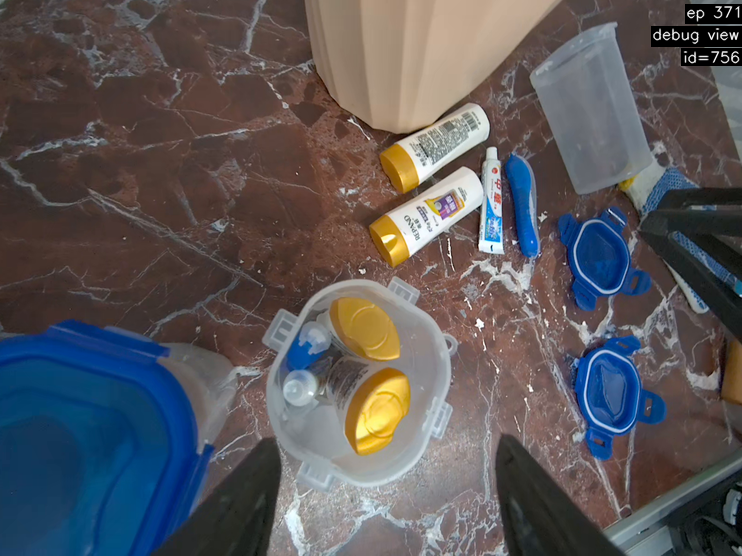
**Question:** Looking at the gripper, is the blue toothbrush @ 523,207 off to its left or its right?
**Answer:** right

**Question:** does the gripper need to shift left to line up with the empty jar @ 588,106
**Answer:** nope

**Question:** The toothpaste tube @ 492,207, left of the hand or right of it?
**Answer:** right

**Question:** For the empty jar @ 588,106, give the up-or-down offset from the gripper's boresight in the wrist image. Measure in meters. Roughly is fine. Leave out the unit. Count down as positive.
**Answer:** -0.09

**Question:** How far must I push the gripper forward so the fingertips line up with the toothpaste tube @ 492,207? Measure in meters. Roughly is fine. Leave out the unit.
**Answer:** 0.25

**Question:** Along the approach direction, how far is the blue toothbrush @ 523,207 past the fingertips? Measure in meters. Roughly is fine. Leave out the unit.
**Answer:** 0.27

